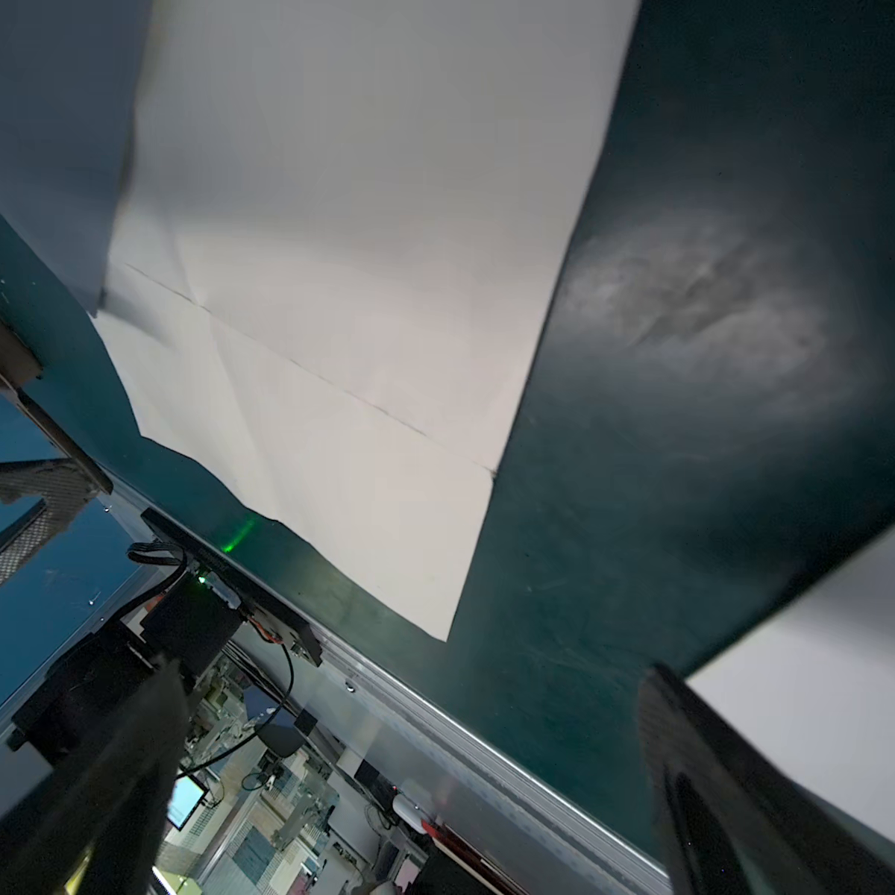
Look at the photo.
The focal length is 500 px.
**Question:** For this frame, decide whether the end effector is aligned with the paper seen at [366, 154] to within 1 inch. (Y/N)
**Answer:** N.

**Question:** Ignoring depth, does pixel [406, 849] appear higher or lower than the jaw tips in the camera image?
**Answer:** In the camera image, pixel [406, 849] appears lower than the jaw tips.

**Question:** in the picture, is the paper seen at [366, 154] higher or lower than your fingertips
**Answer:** In the picture, the paper seen at [366, 154] appears higher than the fingertips.

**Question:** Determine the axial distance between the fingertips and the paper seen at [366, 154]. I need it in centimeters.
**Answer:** 3 centimeters.

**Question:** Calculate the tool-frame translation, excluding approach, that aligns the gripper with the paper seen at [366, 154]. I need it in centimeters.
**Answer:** Left by 1 centimeter and up by 9 centimeters.

